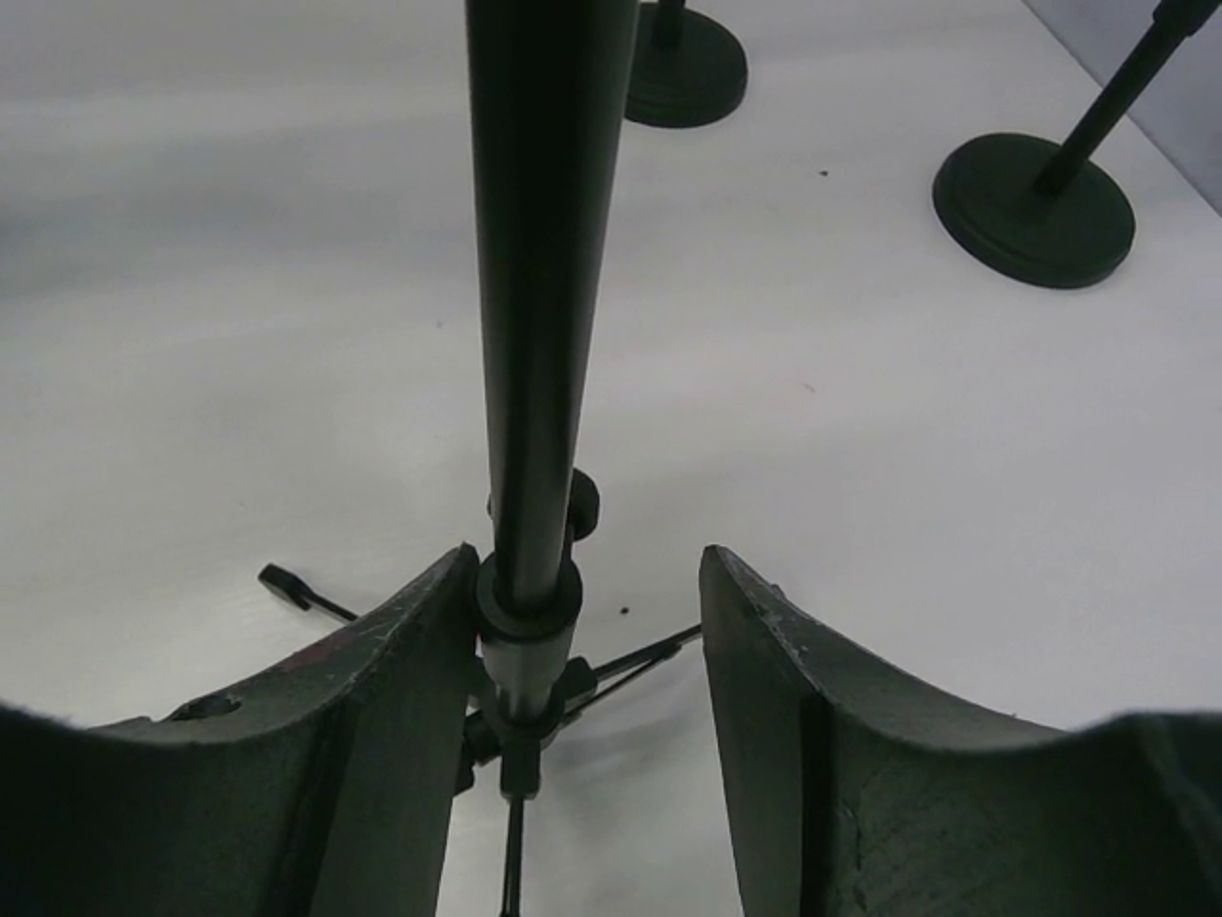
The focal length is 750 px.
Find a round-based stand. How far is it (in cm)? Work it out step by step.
Pixel: (1062, 239)
Edge pixels: (945, 165), (1124, 259)
Span in pixels = √((1124 − 945)² + (259 − 165)²) = 202 px
Physical span ≈ 11.1 cm
Depth = focal length × physical span / span in pixels = 750 × 11.1 / 202 = 41.2 cm
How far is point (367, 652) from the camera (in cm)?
9.1
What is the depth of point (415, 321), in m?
0.35
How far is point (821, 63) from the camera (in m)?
0.49
